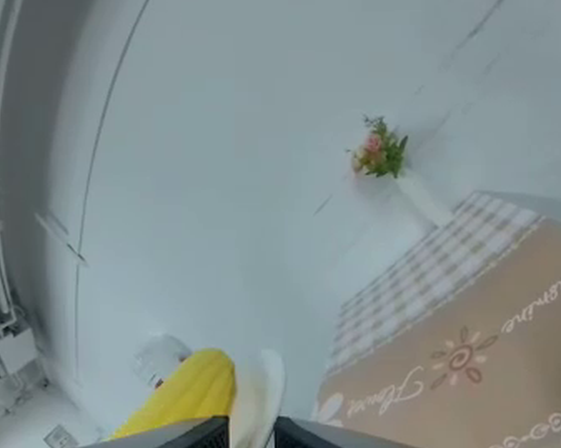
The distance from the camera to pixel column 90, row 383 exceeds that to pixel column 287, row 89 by 136.0 centimetres.
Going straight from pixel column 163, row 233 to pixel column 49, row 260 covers 150.6 centimetres.
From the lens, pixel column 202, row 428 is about 7.4 centimetres away.
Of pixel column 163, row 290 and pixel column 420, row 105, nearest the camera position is pixel column 420, row 105.
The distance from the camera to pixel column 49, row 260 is 164.6 centimetres.
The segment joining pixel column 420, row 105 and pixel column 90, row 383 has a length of 381.3 centimetres.
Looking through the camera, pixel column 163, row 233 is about 112.6 centimetres away.
